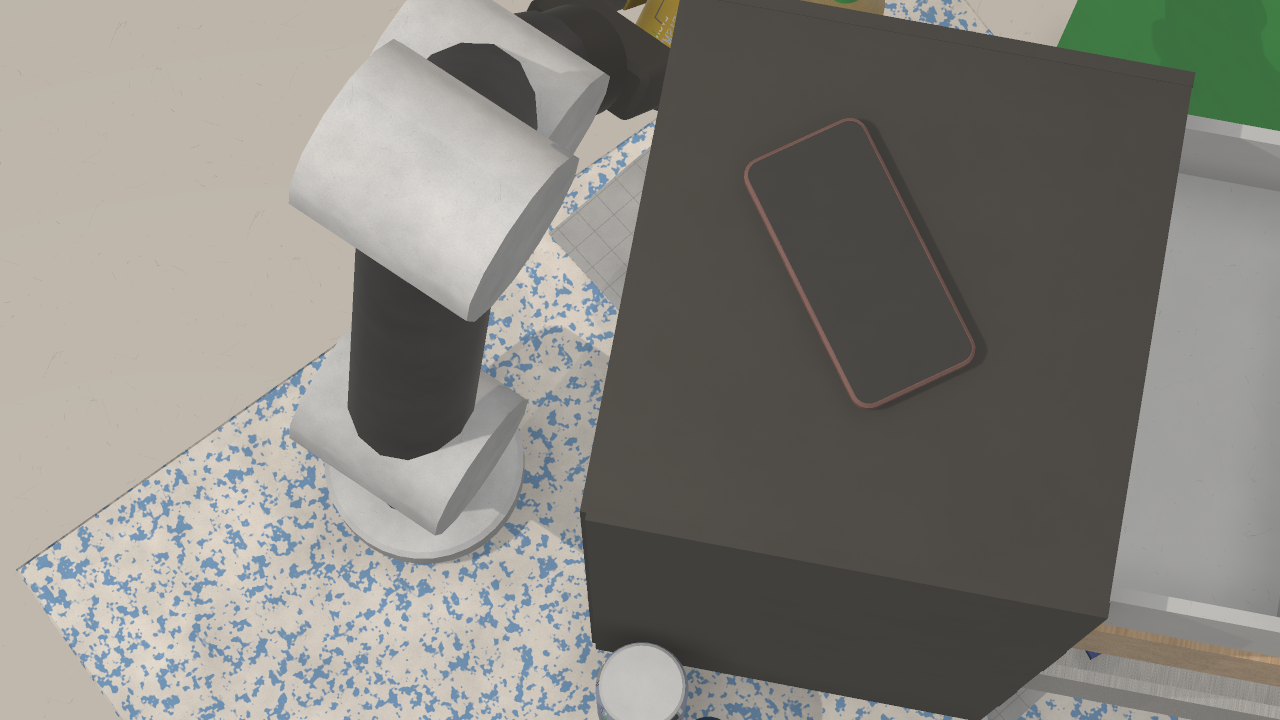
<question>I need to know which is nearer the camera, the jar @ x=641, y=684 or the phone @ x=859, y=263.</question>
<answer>phone</answer>
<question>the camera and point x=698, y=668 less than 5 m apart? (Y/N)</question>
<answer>Y.</answer>
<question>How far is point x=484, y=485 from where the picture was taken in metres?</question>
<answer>2.25</answer>
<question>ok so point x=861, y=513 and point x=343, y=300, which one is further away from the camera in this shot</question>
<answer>point x=343, y=300</answer>
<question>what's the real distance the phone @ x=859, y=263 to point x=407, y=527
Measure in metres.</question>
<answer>0.66</answer>
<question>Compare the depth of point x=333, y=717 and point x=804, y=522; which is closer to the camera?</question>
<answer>point x=804, y=522</answer>
